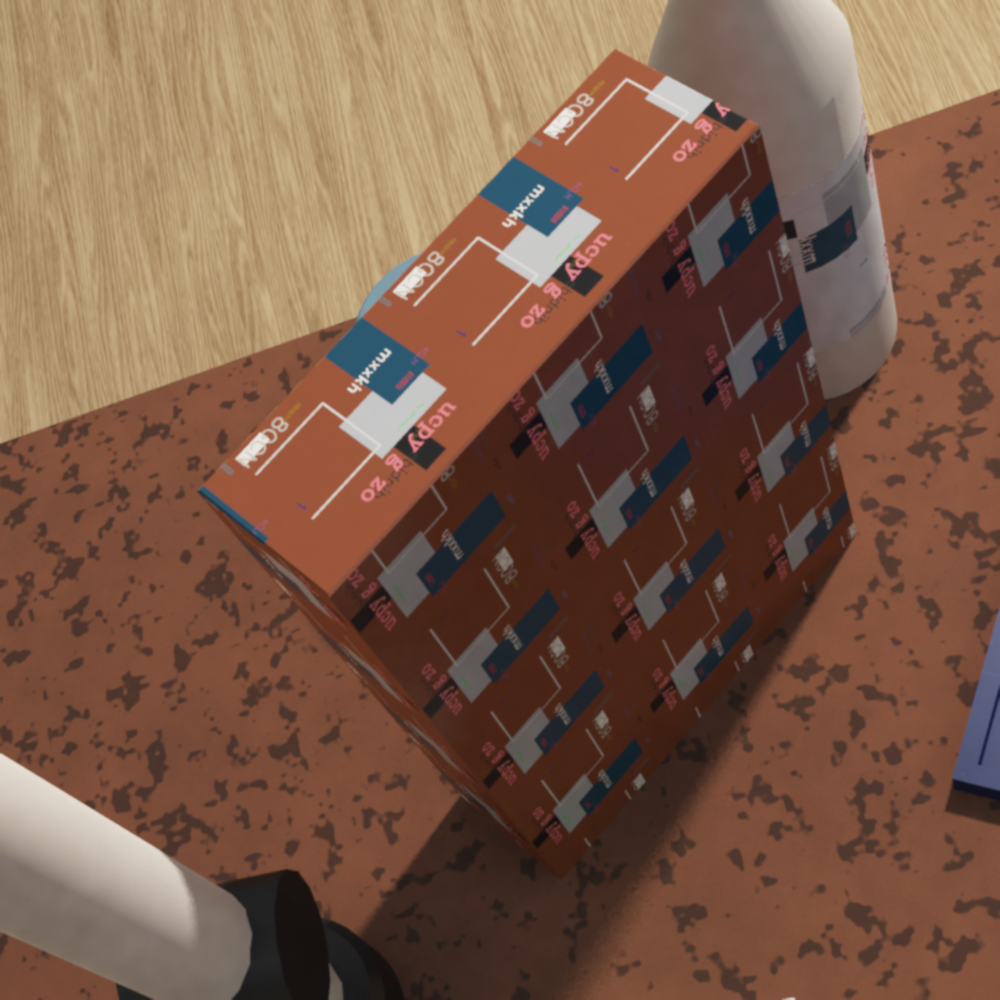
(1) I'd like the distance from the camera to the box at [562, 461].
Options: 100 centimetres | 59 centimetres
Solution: 59 centimetres
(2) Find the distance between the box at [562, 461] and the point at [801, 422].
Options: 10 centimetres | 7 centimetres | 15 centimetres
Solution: 15 centimetres
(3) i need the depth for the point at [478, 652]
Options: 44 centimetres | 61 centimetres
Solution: 61 centimetres
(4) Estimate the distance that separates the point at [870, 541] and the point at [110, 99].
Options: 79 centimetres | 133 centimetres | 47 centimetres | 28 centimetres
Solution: 133 centimetres
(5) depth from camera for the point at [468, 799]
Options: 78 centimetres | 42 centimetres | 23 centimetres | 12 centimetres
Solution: 78 centimetres
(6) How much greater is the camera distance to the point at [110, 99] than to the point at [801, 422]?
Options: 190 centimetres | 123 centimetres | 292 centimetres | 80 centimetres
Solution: 123 centimetres
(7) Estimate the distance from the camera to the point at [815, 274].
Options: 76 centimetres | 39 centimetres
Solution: 76 centimetres
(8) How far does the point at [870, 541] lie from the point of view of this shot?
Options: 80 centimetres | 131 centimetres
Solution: 80 centimetres
